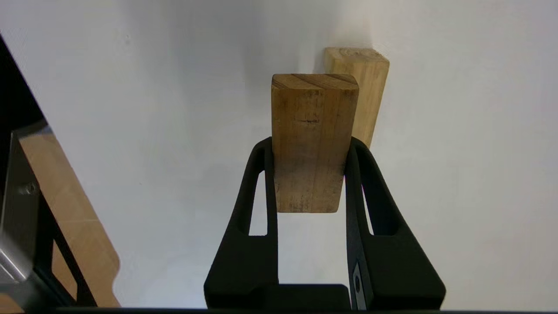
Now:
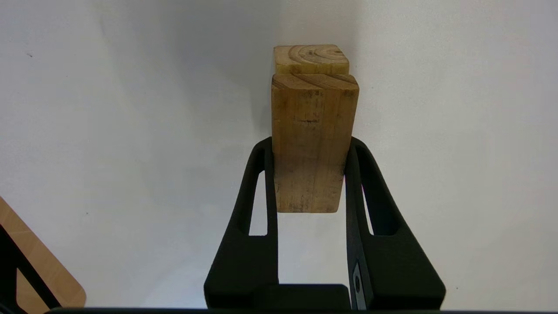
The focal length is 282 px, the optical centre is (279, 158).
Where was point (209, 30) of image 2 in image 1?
[258, 33]
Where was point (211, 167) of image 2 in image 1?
[243, 153]
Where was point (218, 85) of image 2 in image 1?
[258, 80]
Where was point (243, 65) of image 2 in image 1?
[282, 65]
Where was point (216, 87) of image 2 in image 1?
[257, 82]
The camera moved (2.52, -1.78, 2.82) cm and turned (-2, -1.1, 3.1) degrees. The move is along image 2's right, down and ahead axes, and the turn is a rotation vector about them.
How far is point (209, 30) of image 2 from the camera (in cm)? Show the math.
In image 1: (258, 33)
Lens distortion: small
With the camera's turn undone = (258, 33) rotated by (2, 1.1, -3.1) degrees = (256, 22)
Shift in x = 256 − 209 = 47 px
Pixels from centre = 256 − 279 = -23 px
Depth = (focal length × move right − pixels from centre × move ahead) ÷ shift = (282 × 2.52 − (-23) × 2.82) ÷ 47 = (710.64 − (-64.86)) ÷ 47 = 775.5 ÷ 47 = 16.5 cm
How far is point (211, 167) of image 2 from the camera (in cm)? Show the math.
In image 1: (243, 153)
Lens distortion: small
With the camera's turn undone = (243, 153) rotated by (2, 1.1, -3.1) degrees = (248, 145)
Shift in x = 248 − 211 = 37 px
Pixels from centre = 248 − 279 = -31 px
Depth = (focal length × move right − pixels from centre × move ahead) ÷ shift = (282 × 2.52 − (-31) × 2.82) ÷ 37 = (710.64 − (-87.42)) ÷ 37 = 798.06 ÷ 37 = 21.6 cm
